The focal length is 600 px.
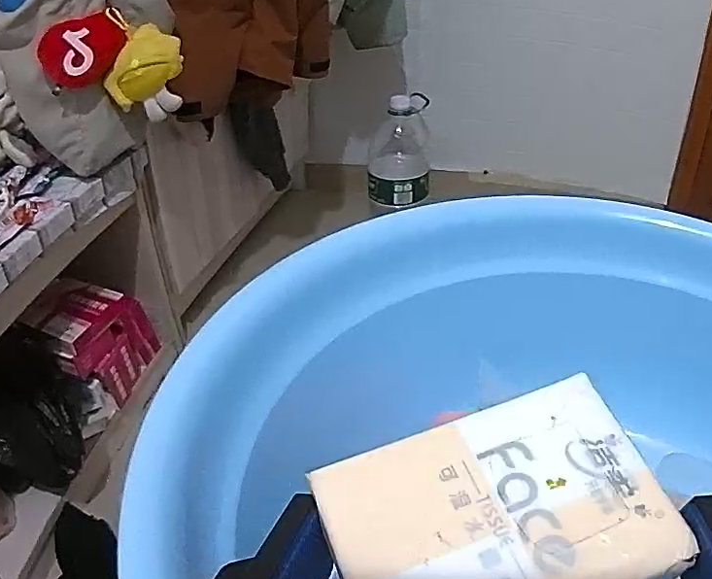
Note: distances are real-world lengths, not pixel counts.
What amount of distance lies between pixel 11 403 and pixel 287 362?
2.756ft

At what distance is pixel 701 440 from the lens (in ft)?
0.704

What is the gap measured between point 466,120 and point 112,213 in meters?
0.968

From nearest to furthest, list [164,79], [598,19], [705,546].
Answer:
1. [705,546]
2. [164,79]
3. [598,19]

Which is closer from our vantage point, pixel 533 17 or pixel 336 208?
pixel 533 17

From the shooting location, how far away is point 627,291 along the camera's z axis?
8.97 inches

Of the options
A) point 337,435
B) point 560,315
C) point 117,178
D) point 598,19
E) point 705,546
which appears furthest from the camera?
point 598,19

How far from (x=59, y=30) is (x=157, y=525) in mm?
812

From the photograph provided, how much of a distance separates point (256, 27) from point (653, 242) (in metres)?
0.831

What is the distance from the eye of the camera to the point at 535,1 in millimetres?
1288

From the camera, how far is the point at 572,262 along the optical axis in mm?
233

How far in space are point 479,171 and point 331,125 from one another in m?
0.434

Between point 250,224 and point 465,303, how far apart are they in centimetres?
126.5

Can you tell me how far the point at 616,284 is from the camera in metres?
0.229

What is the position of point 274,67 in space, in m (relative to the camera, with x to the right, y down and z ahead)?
(-0.148, -0.362, 0.935)

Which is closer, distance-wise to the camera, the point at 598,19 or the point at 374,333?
the point at 374,333

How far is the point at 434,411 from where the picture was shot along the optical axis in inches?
9.10

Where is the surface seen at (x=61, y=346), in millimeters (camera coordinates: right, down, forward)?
(-489, 78, 892)

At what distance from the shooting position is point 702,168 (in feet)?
4.436

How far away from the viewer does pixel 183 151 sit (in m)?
1.051

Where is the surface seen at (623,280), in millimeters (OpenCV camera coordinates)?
(109, -5, 228)

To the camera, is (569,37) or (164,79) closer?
(164,79)

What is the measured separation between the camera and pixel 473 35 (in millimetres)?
1389
